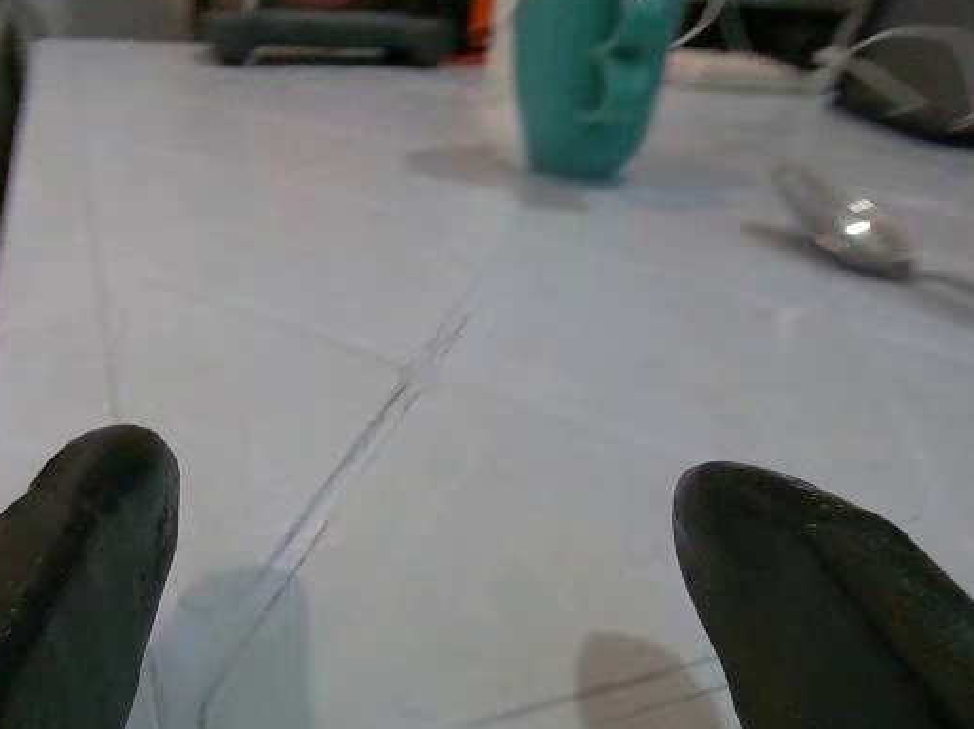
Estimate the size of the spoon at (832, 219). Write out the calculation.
Real size ≈ 5.6 cm
Edge pixels: (779, 192), (915, 262)
Apparent size = √((915 - 779)² + (262 - 192)²) = 153 px
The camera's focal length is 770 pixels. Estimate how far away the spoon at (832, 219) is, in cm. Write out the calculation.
Depth = focal length · real size / apparent size = 770 · 5.6 / 153 = 28.2 cm
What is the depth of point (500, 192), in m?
0.329
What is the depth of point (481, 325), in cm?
21.6
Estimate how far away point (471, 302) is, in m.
0.229
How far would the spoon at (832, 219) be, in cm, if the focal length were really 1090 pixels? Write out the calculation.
Depth = focal length · real size / apparent size = 1090 · 5.6 / 153 = 39.9 cm
